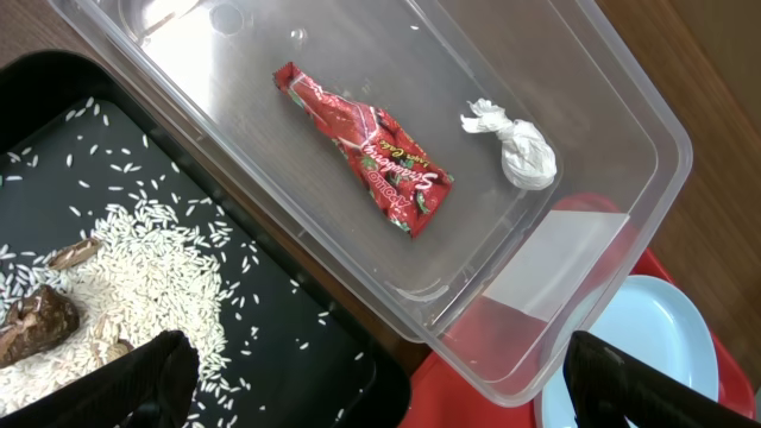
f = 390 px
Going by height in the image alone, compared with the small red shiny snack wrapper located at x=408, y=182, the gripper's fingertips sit lower.
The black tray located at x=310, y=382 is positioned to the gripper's left.
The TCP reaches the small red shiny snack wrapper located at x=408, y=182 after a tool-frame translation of 19 mm to the right, 23 mm down and 172 mm forward.
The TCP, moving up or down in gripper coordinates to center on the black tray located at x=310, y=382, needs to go 133 mm down.
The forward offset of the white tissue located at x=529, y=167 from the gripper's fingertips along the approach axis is 186 mm.
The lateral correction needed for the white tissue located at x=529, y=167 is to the right.
